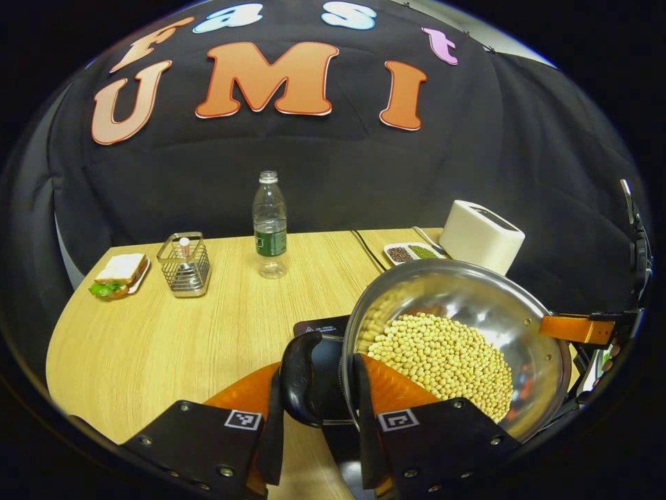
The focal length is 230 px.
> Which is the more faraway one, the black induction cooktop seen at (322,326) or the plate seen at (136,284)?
That's the plate.
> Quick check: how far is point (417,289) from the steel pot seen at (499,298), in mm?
My estimate is 125 mm.
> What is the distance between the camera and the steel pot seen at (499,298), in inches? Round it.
Close to 9 in.
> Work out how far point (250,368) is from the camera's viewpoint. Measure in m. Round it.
The camera is 0.25 m from point (250,368).
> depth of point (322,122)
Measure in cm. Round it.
Roughly 52 cm from the viewpoint.
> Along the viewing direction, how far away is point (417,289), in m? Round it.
0.23 m.
